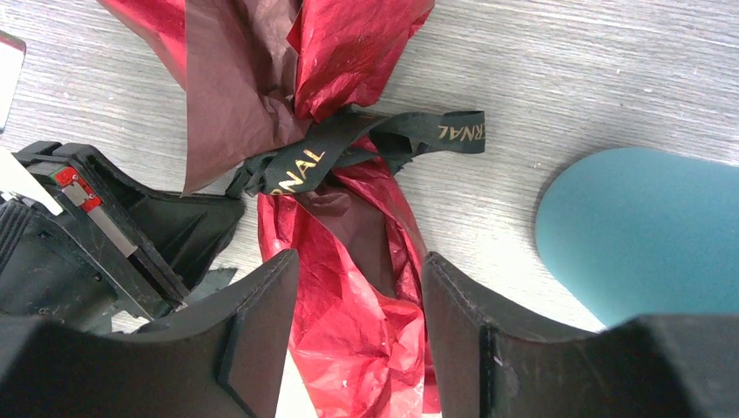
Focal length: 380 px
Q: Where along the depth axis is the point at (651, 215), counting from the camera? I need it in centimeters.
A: Approx. 15.1 cm
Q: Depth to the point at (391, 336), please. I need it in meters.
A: Approx. 0.226 m
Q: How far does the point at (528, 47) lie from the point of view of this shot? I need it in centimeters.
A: Approx. 23.1 cm
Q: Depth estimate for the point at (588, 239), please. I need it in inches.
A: Approx. 7.1 in
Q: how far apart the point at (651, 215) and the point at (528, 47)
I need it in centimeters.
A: Approx. 13.2 cm
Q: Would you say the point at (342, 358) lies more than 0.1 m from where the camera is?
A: Yep
